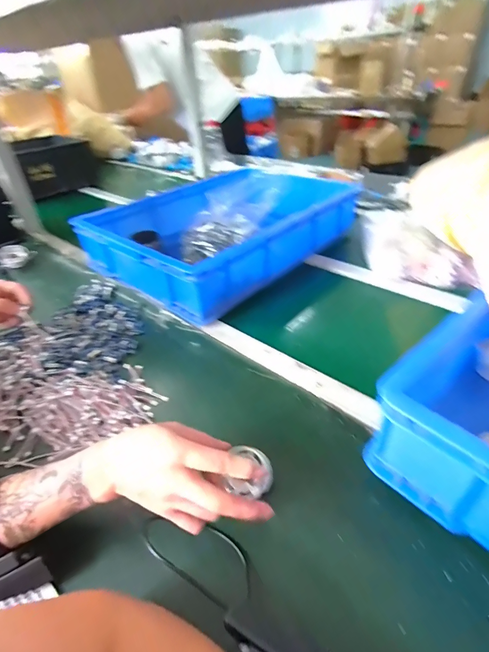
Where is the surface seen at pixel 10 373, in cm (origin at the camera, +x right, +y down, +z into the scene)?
(-37.6, 7.7, 56.0)

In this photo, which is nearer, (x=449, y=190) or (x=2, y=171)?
(x=449, y=190)

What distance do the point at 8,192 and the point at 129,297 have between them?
2.378 ft

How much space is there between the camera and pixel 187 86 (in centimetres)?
148.5

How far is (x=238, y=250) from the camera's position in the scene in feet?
2.06

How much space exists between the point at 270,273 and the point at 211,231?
21.9 cm

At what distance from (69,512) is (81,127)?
5.845ft

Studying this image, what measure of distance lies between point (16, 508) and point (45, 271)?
70.2 cm

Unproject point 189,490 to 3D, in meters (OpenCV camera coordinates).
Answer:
(-0.050, 0.150, 0.318)

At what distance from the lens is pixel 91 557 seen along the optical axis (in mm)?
384

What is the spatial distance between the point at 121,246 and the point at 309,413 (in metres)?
0.48

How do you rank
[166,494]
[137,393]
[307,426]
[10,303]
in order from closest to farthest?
[166,494]
[307,426]
[137,393]
[10,303]

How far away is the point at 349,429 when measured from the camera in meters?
0.46

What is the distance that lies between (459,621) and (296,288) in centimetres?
61.4

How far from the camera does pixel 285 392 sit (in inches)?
20.02

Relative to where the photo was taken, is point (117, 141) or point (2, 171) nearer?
point (2, 171)

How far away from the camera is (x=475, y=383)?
1.588 ft

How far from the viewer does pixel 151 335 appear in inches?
25.77

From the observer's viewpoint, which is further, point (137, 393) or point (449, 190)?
point (449, 190)

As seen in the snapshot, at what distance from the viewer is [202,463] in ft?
1.05

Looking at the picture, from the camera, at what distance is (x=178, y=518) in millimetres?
334

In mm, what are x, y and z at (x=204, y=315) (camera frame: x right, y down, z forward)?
(-75, -19, 648)

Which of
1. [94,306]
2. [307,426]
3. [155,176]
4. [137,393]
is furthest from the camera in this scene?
[155,176]
